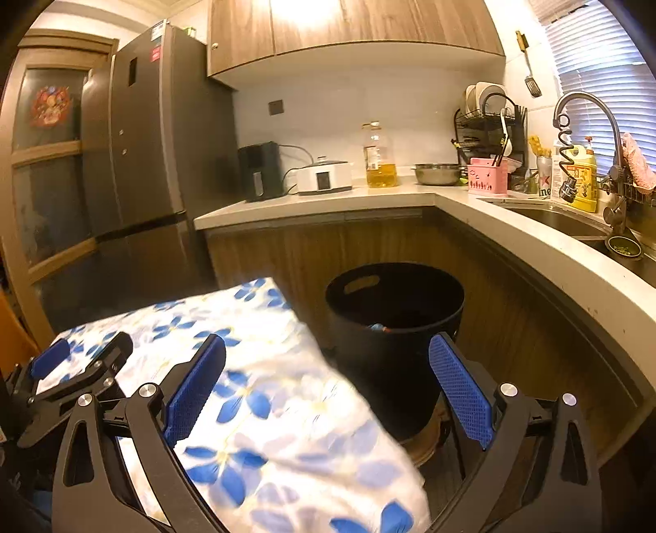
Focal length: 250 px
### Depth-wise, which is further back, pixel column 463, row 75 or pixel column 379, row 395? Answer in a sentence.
Pixel column 463, row 75 is further.

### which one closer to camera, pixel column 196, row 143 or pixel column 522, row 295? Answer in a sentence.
Pixel column 522, row 295 is nearer.

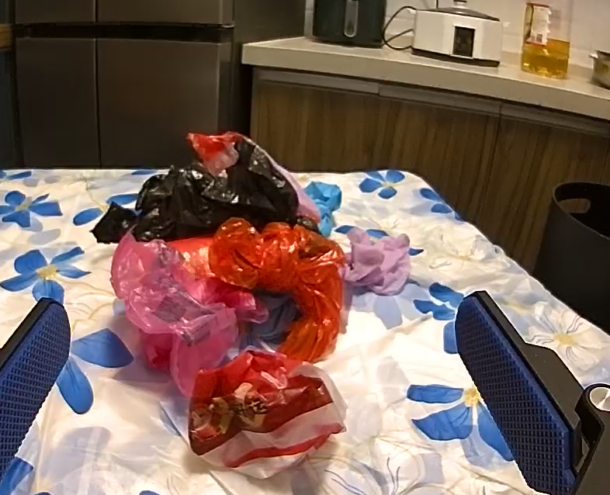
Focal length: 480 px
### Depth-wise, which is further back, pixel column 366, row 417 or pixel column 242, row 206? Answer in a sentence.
Pixel column 242, row 206 is further.

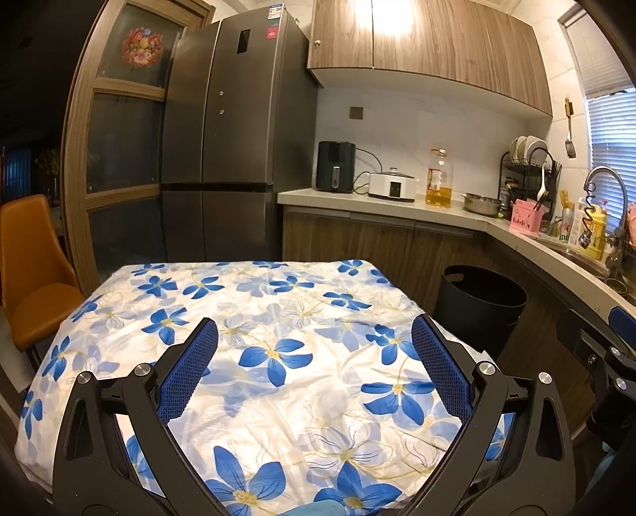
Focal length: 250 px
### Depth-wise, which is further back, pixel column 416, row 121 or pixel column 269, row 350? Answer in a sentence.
Pixel column 416, row 121 is further.

